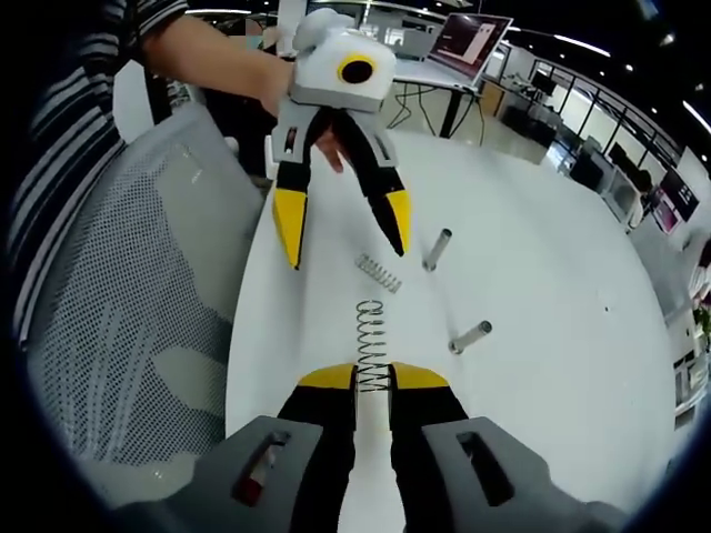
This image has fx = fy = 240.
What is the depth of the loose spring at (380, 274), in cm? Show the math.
Physical size ≈ 5.5 cm
Endpoints: (359, 258), (398, 289)
Size in the image = sqrt((398 - 359)^2 + (289 - 258)^2) = 50 px
Distance = focal length * physical size / size in the image = 240 * 5.5 / 50 = 26.4 cm
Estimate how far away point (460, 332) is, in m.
0.221
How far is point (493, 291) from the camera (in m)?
0.256
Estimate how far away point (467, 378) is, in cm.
19.3
